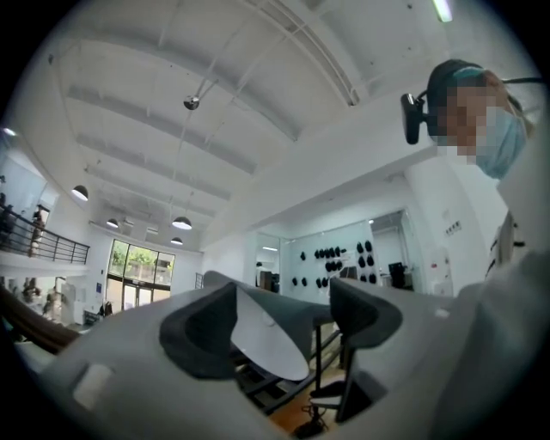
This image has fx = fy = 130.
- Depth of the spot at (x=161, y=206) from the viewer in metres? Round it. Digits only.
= 3.9
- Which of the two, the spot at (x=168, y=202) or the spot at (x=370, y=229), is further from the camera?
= spot at (x=168, y=202)
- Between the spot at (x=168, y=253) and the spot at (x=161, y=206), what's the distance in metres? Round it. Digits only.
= 2.3
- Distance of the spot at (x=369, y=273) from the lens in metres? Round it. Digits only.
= 2.5
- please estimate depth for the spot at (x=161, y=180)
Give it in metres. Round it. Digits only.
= 3.0
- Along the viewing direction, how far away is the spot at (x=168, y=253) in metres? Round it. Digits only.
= 4.8
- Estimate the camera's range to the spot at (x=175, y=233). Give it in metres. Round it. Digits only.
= 4.9
